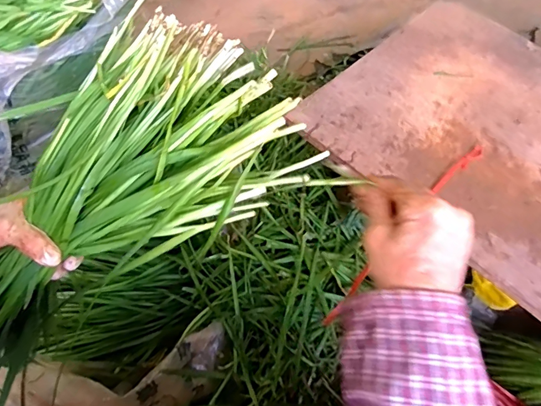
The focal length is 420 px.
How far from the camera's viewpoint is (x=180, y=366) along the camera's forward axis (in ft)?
1.903

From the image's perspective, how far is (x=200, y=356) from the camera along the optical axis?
613mm

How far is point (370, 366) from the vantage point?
298 millimetres

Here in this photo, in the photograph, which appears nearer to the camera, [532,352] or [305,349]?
[305,349]

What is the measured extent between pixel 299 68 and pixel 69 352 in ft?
2.871

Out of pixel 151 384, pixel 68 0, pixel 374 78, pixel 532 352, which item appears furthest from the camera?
pixel 532 352

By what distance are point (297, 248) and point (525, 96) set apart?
400mm

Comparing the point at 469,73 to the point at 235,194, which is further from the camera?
the point at 469,73

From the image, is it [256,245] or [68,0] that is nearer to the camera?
[68,0]

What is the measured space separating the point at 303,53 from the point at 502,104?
638 mm

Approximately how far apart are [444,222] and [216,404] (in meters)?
0.456

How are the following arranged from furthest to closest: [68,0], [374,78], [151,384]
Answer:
[374,78] → [151,384] → [68,0]

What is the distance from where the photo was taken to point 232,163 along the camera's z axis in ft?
1.158

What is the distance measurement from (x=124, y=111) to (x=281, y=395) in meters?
0.484

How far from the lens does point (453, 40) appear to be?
2.265 feet

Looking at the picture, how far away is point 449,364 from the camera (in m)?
0.278

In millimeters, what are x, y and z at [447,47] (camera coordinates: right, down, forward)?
(275, -247, 679)

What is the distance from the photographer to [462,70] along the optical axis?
655 mm

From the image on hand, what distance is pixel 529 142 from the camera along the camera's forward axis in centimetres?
59.9

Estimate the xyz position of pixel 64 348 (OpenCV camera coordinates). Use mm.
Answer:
(-342, 240, 674)

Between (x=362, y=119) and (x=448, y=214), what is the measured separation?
0.990 feet

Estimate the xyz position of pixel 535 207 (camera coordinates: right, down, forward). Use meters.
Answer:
(0.312, 0.003, 0.543)

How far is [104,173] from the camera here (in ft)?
1.108
